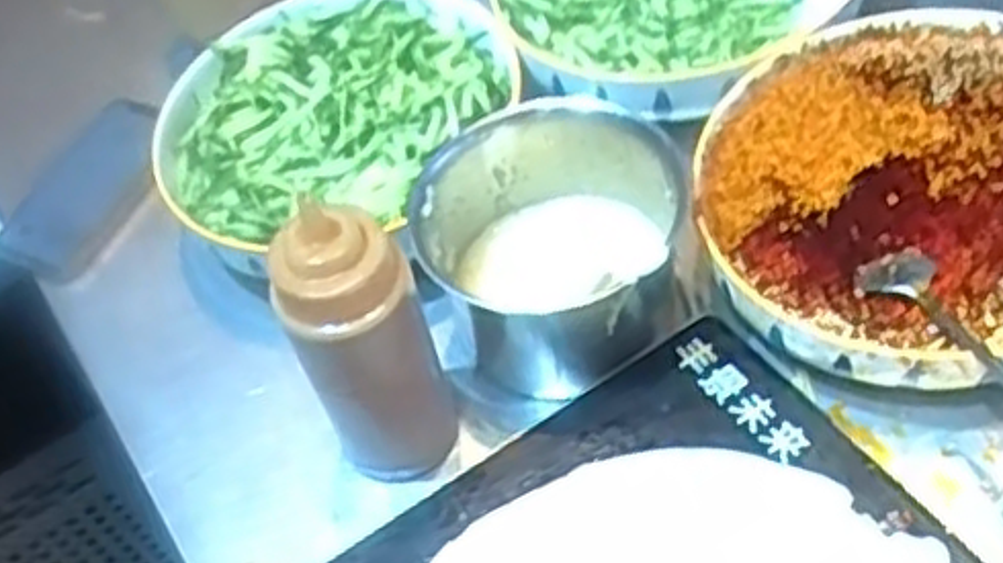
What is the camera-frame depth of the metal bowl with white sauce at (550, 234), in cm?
66.2
